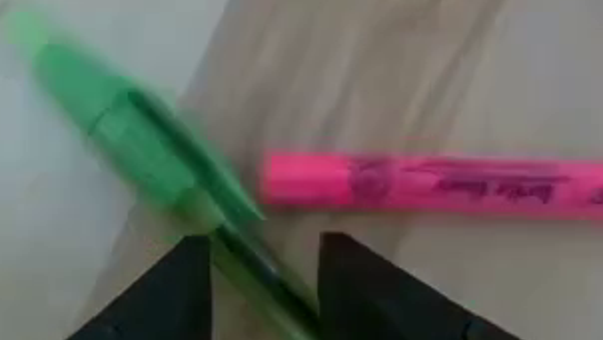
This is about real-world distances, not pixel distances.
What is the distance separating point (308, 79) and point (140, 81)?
3.1 cm

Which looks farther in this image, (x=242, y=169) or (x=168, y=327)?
(x=242, y=169)

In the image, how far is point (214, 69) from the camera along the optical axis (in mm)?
119

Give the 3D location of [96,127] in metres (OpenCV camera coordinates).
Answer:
(-0.037, -0.008, 0.112)

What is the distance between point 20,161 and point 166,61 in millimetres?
33

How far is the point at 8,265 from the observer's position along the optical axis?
4.46 inches

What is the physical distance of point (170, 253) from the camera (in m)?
0.095

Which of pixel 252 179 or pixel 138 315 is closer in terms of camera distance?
pixel 138 315

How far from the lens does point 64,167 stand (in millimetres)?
115

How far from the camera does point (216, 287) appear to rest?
11.6 cm

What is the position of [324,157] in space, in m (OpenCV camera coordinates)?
(0.004, -0.002, 0.116)

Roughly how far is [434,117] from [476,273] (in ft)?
0.095

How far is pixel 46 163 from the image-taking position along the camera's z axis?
0.115 m

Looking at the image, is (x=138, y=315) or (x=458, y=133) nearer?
(x=138, y=315)

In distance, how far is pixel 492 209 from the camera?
117mm

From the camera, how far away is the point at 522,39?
125 millimetres

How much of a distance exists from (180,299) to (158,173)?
37 mm
